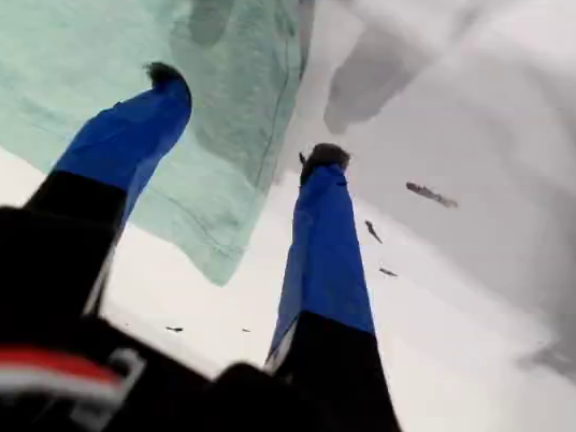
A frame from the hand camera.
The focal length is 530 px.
Give me the depth of the spot at [478, 257]. No need to be exact. Don't use digits.
Answer:
seven inches
Which is farther out, the spot at [269, 203] or the spot at [429, 14]?
Answer:
the spot at [269, 203]
distance the spot at [231, 18] and the spot at [269, 203]
No need to be exact. Don't use digits.
Answer:
three inches
Quick one: depth of the spot at [418, 172]? No need to be exact. Don't use digits.
Answer:
six inches
